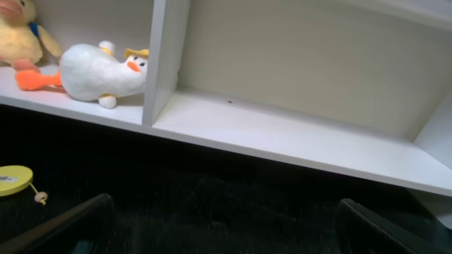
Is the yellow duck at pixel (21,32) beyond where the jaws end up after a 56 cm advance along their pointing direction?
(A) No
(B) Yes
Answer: A
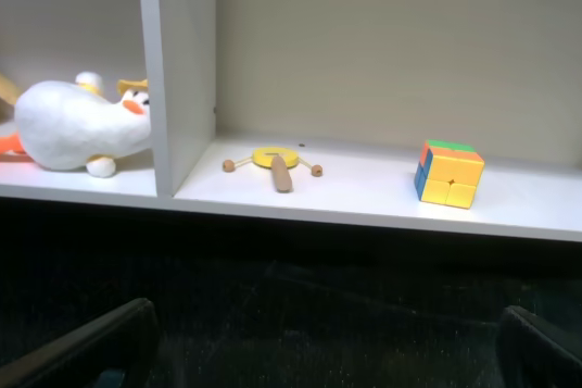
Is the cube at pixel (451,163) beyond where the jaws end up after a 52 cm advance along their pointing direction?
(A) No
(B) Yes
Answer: A
